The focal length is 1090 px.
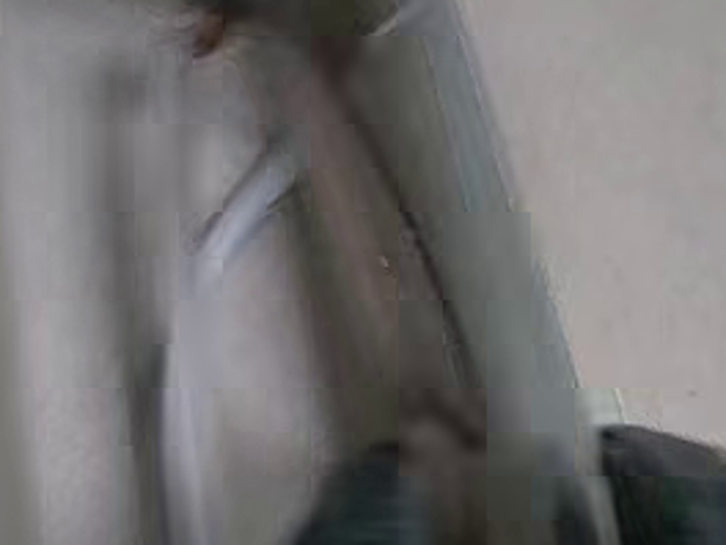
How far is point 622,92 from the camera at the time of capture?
162 mm

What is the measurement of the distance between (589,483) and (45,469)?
5.8cm

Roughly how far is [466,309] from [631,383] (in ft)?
0.107

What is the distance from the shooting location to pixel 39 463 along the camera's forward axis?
115 millimetres

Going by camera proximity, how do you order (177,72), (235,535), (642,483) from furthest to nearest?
1. (177,72)
2. (235,535)
3. (642,483)

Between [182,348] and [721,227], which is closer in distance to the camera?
[182,348]

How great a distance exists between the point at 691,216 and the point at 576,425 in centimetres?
5.7

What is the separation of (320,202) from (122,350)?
0.029 m

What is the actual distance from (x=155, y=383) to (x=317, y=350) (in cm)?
1.8

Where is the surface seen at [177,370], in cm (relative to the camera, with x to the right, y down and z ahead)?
(-2.0, 1.1, 11.7)

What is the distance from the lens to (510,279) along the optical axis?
0.123 metres

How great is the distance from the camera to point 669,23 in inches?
6.72

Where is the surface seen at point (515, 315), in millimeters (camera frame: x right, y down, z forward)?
(17, 5, 117)

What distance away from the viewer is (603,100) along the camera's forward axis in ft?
0.528

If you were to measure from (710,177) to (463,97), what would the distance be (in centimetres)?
4.1

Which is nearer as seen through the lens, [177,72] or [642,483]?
[642,483]

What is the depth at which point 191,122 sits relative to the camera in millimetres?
134

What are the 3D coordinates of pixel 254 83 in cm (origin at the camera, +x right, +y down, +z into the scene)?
(-1.3, -2.3, 13.8)

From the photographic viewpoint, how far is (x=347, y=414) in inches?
4.55

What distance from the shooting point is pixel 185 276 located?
12.3 cm

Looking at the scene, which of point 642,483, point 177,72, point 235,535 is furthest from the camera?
point 177,72

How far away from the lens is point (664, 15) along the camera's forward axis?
0.563 feet

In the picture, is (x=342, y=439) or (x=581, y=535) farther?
(x=342, y=439)
